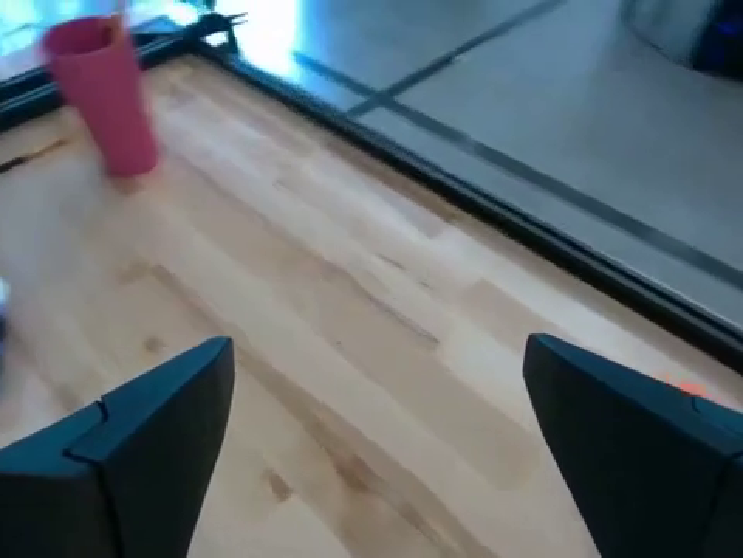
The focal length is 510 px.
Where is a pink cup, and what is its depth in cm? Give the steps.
Position in the image: (93, 68)
Endpoints: (74, 106), (140, 86)
Size in pixels = √((140 − 74)² + (106 − 86)²) = 69 px
Physical size ≈ 6.1 cm
Depth = focal length × physical size ÷ size in pixels = 510 × 6.1 ÷ 69 = 45.1 cm
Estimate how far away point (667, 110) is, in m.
2.005
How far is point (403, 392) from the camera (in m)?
0.347
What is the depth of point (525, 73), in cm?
221.4
